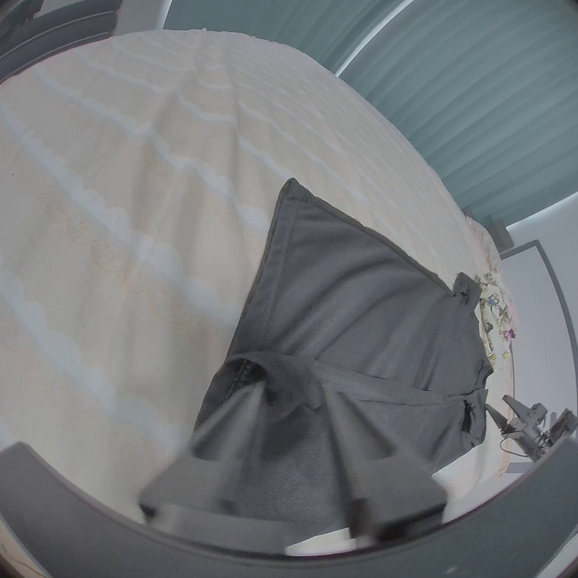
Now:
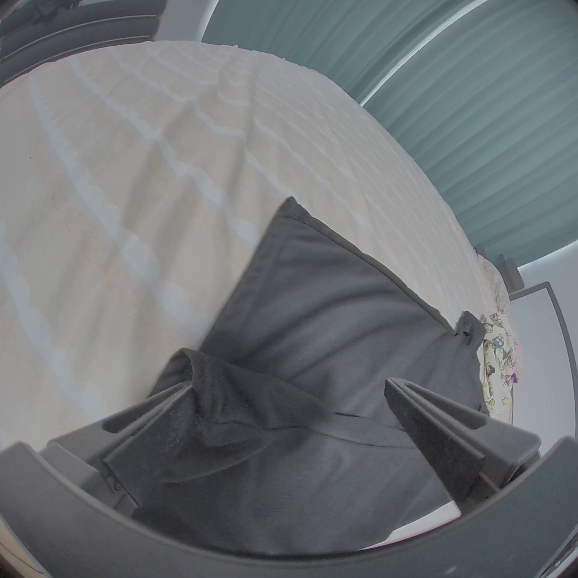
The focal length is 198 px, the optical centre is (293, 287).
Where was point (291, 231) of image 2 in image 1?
[297, 211]
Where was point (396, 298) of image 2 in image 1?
[399, 266]
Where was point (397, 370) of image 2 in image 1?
[407, 332]
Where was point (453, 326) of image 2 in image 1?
[451, 287]
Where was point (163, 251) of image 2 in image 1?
[181, 247]
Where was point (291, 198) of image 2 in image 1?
[293, 179]
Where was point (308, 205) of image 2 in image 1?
[307, 185]
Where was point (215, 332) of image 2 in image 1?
[247, 318]
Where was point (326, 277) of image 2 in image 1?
[336, 253]
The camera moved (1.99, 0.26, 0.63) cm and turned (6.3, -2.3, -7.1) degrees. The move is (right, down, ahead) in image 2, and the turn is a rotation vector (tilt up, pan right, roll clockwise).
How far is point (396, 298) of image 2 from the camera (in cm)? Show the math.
Same point in image 1: (399, 266)
Lens distortion: too large to triangulate
Depth by eye ≈ 22.0 cm
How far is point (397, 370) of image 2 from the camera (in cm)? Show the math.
Same point in image 1: (407, 332)
Lens distortion: too large to triangulate
Depth by eye ≈ 18.0 cm
